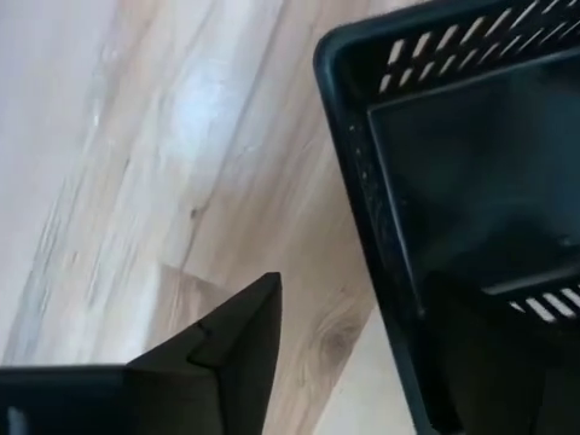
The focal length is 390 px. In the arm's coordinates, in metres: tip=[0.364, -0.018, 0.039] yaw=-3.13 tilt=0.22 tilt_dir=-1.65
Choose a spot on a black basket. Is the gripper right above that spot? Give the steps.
Black basket: pixel (512, 106)
Where the gripper would land: (341, 256)
Offset right in the picture ~ 0.062 m
Offset up in the picture ~ 0.055 m
Picture right, in the arm's axes = (cos(yaw), sin(yaw)) = (cos(-3.13), sin(-3.13)) = (-1.000, -0.012)
Picture up, in the arm's axes = (-sin(yaw), cos(yaw)) = (0.012, -1.000)
Move = offset right * picture right + offset up * picture up = 0.062 * (-1.000, -0.012) + 0.055 * (0.012, -1.000) = (-0.061, -0.056) m
New position = tip + move = (0.364, -0.018) + (-0.061, -0.056) = (0.303, -0.074) m
Distance to move = sqrt((-0.061)**2 + (-0.056)**2) = 0.083 m
Lined up (within 0.02 m)? 0.083 >= 0.02, so no
